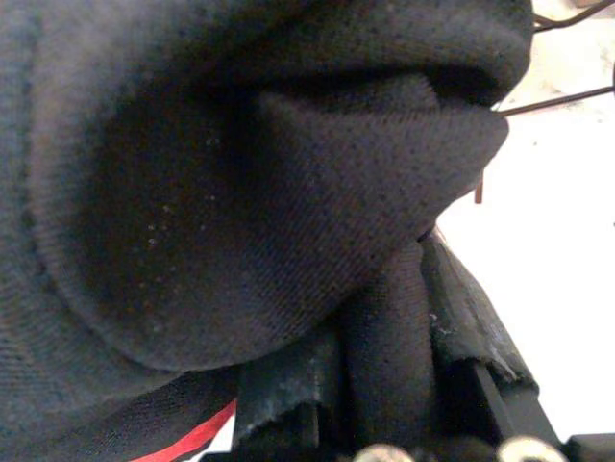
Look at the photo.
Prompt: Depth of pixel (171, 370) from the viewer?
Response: 54 millimetres.

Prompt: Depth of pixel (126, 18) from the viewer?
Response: 51 millimetres.

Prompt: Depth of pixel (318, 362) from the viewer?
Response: 55 millimetres.

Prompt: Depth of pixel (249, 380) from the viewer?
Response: 60 millimetres.

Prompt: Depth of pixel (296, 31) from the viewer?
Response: 50 millimetres.

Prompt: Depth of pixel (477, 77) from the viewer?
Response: 62 millimetres.

